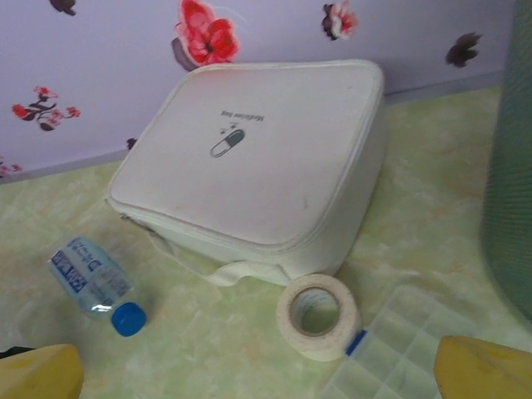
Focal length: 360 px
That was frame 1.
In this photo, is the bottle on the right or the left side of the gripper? Left.
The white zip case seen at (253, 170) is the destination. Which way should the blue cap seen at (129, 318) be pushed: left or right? Right.
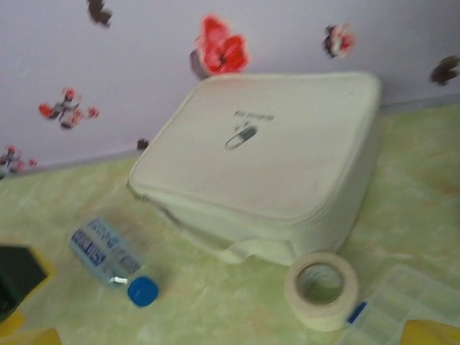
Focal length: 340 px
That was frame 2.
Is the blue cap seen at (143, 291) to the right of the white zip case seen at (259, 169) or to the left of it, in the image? Left.
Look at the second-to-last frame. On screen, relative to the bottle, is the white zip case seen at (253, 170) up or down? Up.
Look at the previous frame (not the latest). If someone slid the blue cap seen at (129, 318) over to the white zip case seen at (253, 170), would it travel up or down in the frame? Up.
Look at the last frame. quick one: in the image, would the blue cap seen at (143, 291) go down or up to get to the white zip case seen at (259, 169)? Up.
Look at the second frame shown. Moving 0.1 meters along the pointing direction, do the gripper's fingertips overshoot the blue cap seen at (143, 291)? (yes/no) No.
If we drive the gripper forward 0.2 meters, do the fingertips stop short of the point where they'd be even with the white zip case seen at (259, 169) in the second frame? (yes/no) Yes.
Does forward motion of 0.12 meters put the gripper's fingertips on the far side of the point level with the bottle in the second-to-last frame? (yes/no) No.
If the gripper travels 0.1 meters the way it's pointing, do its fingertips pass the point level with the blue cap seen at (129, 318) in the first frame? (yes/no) No.
